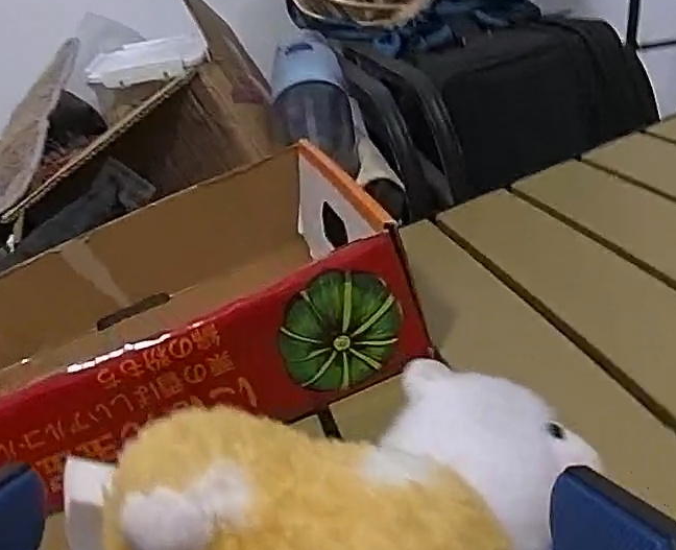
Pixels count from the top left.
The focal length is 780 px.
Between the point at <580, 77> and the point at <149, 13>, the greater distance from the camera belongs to the point at <149, 13>.
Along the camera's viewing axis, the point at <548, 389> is 31.7 centimetres out.
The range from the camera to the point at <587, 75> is 74.0 centimetres.
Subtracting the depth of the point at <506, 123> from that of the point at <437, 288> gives -28.6 centimetres.
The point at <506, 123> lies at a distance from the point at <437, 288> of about 34.1 centimetres.
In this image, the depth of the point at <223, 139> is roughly 68.3 centimetres.
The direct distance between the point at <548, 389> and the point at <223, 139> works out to 44.6 centimetres.
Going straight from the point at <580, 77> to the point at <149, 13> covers 59.1 centimetres.
